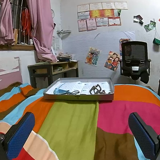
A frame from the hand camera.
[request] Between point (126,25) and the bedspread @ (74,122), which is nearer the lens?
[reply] the bedspread @ (74,122)
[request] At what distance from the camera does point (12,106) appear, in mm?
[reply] 783mm
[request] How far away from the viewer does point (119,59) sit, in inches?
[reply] 87.4in
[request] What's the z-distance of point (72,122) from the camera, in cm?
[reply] 41.8cm
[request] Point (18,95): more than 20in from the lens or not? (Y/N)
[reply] Y
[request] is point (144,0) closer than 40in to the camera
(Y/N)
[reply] N
